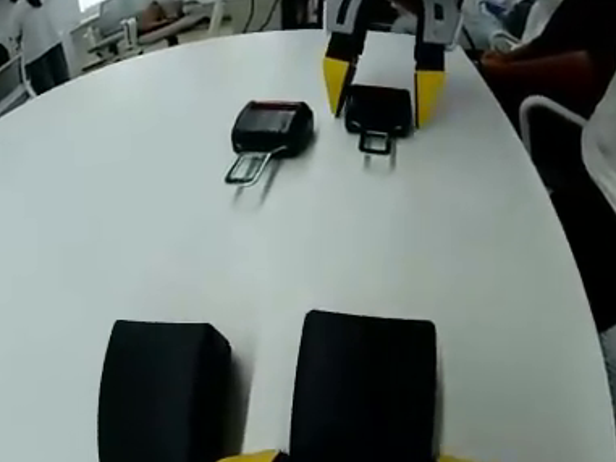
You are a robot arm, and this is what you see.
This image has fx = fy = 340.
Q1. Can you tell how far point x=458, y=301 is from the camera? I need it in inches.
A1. 6.0

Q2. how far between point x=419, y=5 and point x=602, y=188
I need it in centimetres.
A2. 19.7

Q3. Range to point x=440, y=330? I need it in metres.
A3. 0.142

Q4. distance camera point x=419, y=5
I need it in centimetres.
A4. 22.0

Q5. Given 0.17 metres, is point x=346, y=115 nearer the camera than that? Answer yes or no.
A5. no

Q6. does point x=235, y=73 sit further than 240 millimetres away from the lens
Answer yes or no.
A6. yes

